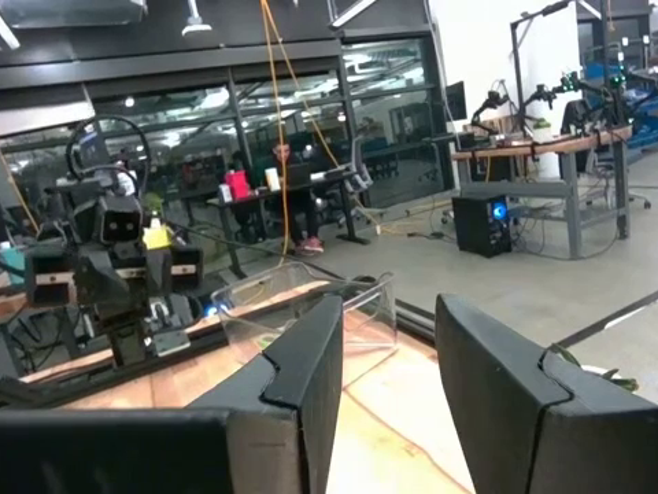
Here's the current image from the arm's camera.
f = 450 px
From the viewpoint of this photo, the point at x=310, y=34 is 4682 mm away.
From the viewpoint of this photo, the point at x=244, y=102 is 4603 mm away.
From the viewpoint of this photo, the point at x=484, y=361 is 75 mm away.
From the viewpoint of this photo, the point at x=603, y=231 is 3397 mm away.
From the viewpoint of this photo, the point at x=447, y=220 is 4525 mm away.
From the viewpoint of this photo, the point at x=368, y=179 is 4938 mm away.
